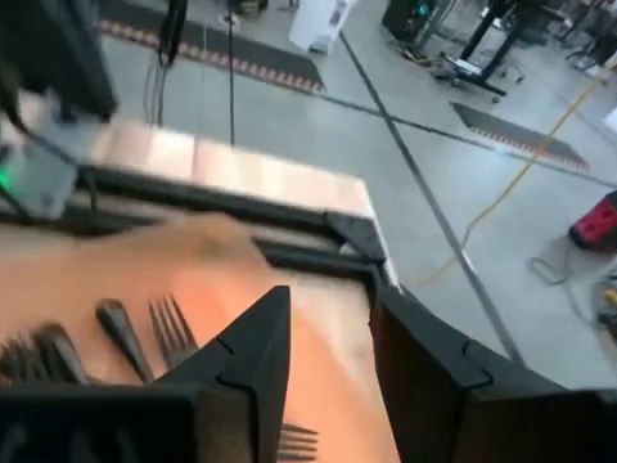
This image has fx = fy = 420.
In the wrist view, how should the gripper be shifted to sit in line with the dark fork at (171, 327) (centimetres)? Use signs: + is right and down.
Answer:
(-10.2, +12.2)
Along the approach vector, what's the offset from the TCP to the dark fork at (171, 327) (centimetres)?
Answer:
17.4
